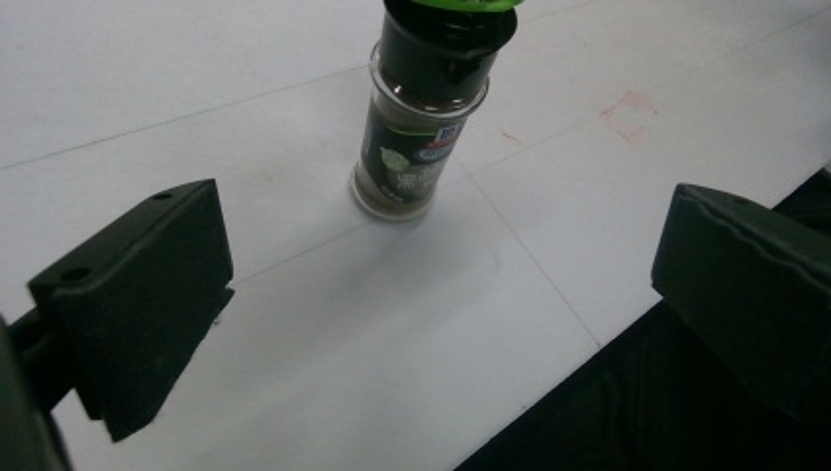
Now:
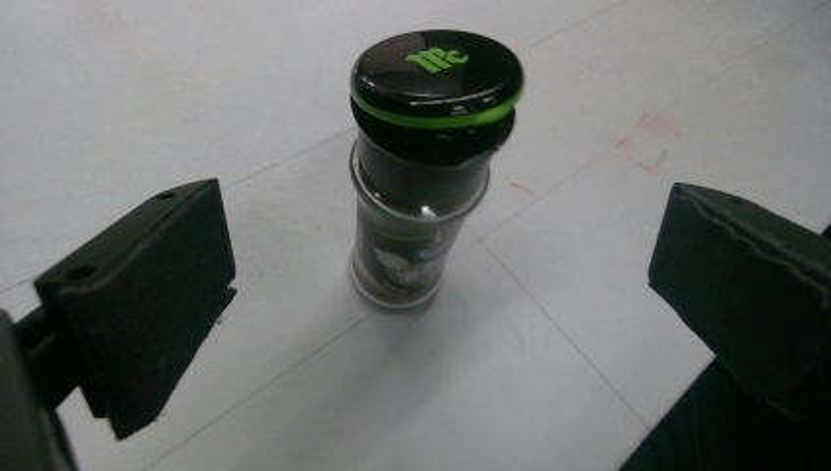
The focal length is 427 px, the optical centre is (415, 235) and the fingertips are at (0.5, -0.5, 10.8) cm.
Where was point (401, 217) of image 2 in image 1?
[410, 110]
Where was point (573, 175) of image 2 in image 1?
[558, 134]
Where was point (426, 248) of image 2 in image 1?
[427, 148]
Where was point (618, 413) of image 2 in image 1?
[574, 331]
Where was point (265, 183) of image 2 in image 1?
[279, 102]
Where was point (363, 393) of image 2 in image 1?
[353, 286]
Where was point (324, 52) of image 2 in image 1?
out of view
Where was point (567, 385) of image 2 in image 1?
[533, 303]
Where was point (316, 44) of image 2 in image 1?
out of view
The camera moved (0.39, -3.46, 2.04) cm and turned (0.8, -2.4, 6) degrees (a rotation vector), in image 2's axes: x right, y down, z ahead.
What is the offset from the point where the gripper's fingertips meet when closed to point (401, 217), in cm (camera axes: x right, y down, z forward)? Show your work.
Match in image 1: (410, 110)
Lens distortion: small
With the camera's turn undone = (410, 110) rotated by (-0.8, 2.4, -6) degrees = (415, 117)
Shift in y = 117 − 217 = -100 px
Pixels from centre = 117 − 235 = -118 px
Depth = (focal length × move down − pixels from centre × move ahead) ÷ shift = (427 × (-3.46) − (-118) × 2.04) ÷ (-100) = (-1477.42 − (-240.72)) ÷ (-100) = -1236.7 ÷ (-100) = 12.4 cm
Right of the camera = (x − centre x) × depth ÷ focal length = (401 − 415) × 12.4 ÷ 427 = -0.4 cm
Down from the camera = (y − centre y) × depth ÷ focal length = (217 − 235) × 12.4 ÷ 427 = -0.5 cm
Offset = (right, down, depth) − fingertips = (-0.4, -0.5, 12.4) − (0.5, -0.5, 10.8) = (-0.9, 0.0, 1.6) cm
Is that point where the fingertips would close? no
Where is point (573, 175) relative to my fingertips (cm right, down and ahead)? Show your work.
Match in image 1: (558, 134)
Lens distortion: small
With the camera's turn undone = (558, 134) rotated by (-0.8, 2.4, -6) degrees = (566, 123)
Shift in y = 123 − 175 = -52 px
Pixels from centre = 123 − 235 = -112 px
Depth = (focal length × move down − pixels from centre × move ahead) ÷ shift = (427 × (-3.46) − (-112) × 2.04) ÷ (-52) = (-1477.42 − (-228.48)) ÷ (-52) = -1248.94 ÷ (-52) = 24.0 cm
Right of the camera = (x − centre x) × depth ÷ focal length = (573 − 415) × 24.0 ÷ 427 = 8.9 cm
Down from the camera = (y − centre y) × depth ÷ focal length = (175 − 235) × 24.0 ÷ 427 = -3.4 cm
Offset = (right, down, depth) − fingertips = (8.9, -3.4, 24.0) − (0.5, -0.5, 10.8) = (8.4, -2.9, 13.2) cm
Is that point where the fingertips would close? no
